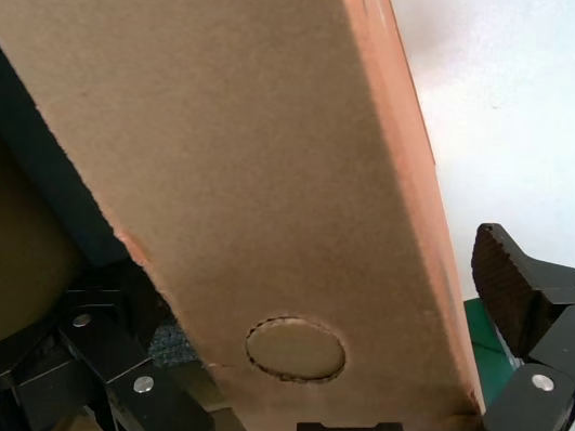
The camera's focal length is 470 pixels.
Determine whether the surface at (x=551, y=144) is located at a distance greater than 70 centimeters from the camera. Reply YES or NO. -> NO
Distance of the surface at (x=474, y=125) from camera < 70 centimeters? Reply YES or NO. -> YES
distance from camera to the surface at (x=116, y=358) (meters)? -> 0.095
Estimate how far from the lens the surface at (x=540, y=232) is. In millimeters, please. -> 366
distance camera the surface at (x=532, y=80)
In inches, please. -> 12.1
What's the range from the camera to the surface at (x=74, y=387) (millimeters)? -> 104
